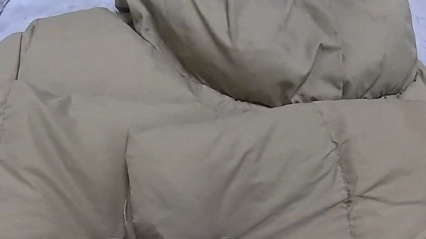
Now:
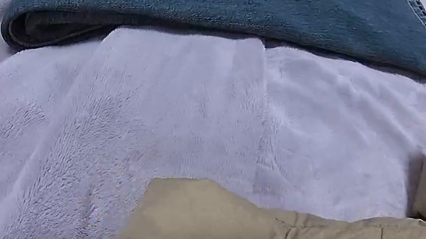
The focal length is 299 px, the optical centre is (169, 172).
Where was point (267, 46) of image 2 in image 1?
out of view
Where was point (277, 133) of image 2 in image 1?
[10, 8]
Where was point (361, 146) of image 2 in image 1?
out of view
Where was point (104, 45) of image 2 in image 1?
out of view
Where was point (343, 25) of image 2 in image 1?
out of view
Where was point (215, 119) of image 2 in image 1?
out of view
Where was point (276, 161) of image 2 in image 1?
[4, 18]
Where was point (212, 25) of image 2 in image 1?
out of view
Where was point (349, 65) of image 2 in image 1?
out of view
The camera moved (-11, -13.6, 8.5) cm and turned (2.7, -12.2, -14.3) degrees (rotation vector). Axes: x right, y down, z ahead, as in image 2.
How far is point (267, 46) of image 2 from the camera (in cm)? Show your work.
Match in image 1: out of view, so can't triangulate
Depth by eye: about 18.3 cm
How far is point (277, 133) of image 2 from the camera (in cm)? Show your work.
Match in image 1: (10, 8)
Lens distortion: too large to triangulate
Depth by eye: about 14.8 cm
